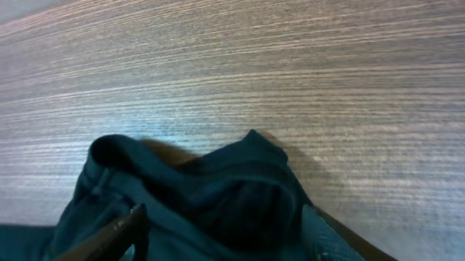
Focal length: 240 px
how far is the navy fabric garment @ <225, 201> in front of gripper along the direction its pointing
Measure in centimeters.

2.9 centimetres

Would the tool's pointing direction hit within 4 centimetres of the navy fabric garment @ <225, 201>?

Yes

